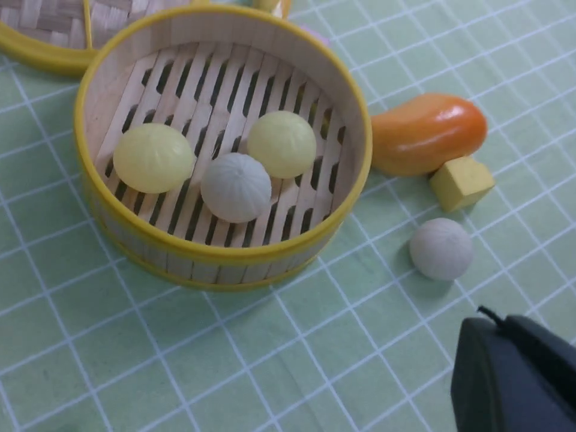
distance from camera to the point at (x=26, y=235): 399 mm
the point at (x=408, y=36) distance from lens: 597 mm
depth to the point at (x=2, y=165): 420 mm
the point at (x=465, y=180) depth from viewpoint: 472 mm
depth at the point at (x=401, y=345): 422 mm
